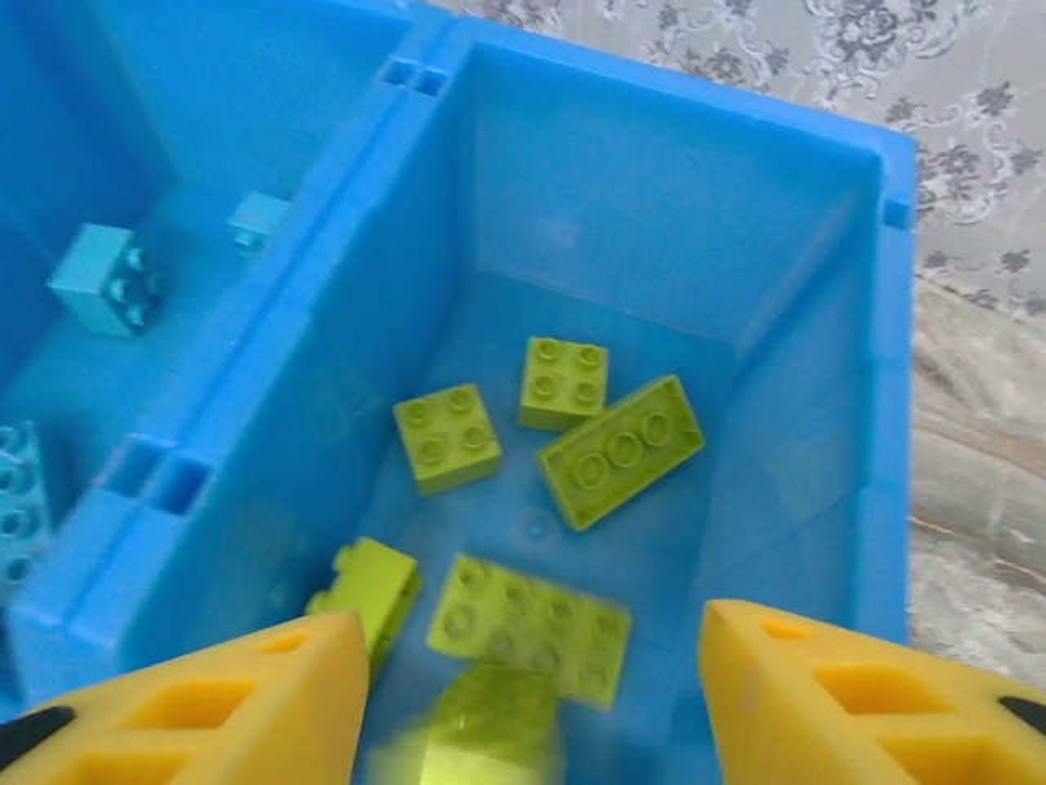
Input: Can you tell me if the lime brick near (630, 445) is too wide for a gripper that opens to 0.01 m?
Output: yep
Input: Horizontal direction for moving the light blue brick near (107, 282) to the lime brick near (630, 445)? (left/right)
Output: right
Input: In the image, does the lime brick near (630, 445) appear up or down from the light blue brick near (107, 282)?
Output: down
